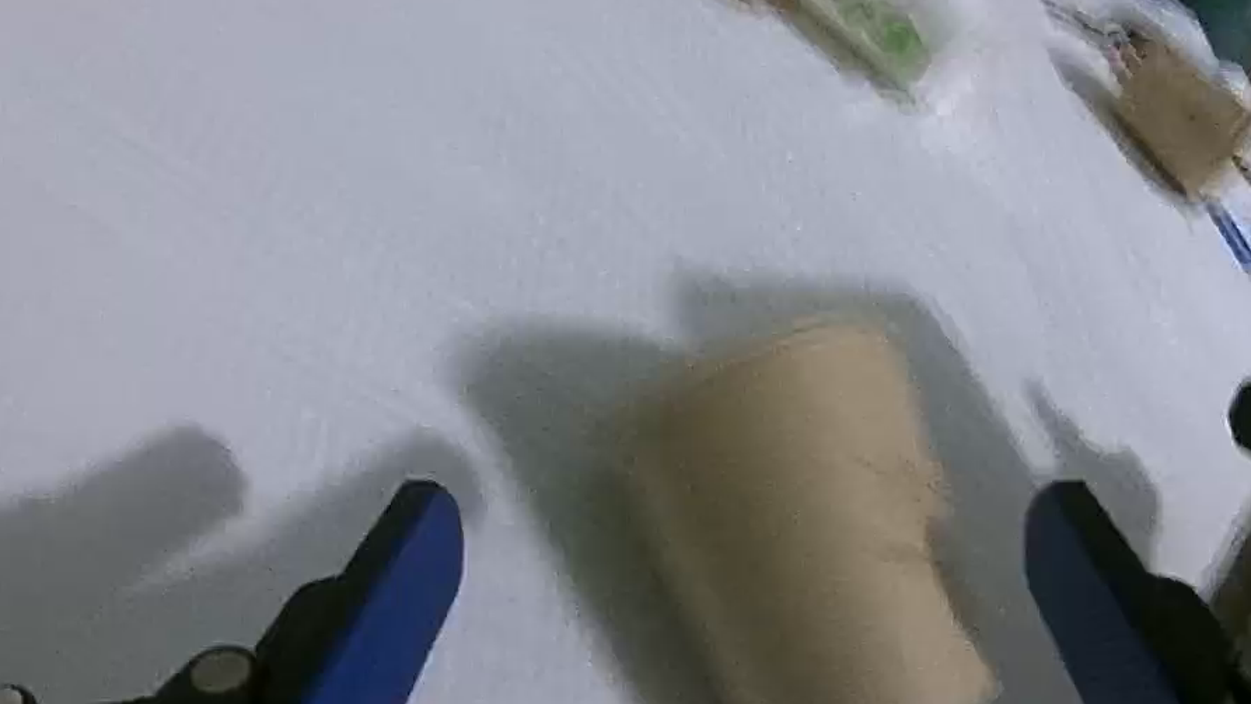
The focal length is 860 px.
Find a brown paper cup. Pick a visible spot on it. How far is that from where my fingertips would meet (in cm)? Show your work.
Where the fingertips would meet: at (737, 485), depth ≈ 13.1 cm
Brown paper cup: at (785, 478), depth ≈ 16.2 cm
Forward = object depth - fingertip depth = 16.2 - 13.1 = 3.1 cm
Right of the fingertips ≈ 0.9 cm
Down from the fingertips ≈ 0.7 cm
Straight-line distance = sqrt(forward^2 + right^2 + down^2) = sqrt(3.1^2 + 0.9^2 + 0.7^2) = 3.3 cm
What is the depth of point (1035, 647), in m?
0.230
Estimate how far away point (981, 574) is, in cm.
23.9
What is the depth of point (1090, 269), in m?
0.375
